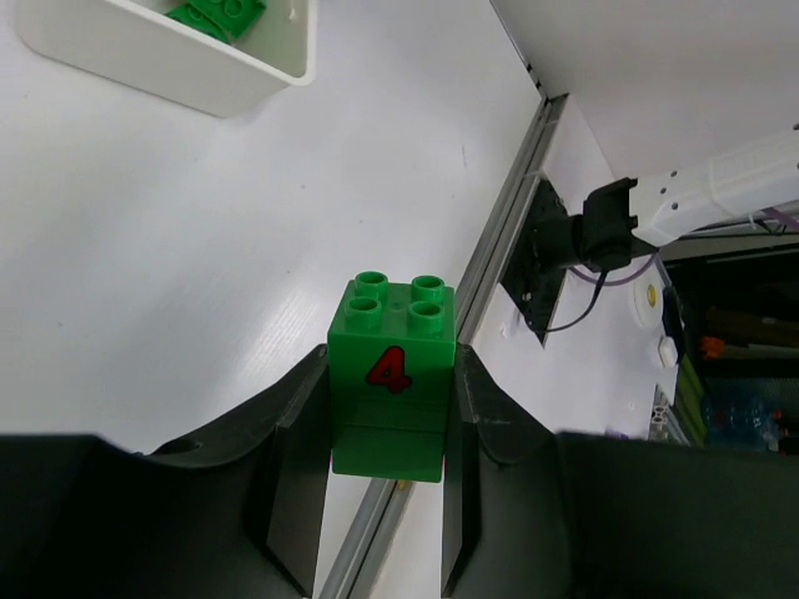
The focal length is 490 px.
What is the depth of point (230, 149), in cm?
35.3
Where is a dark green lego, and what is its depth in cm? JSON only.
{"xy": [392, 330], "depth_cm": 12.3}
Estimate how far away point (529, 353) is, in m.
0.604
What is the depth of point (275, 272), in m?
0.369
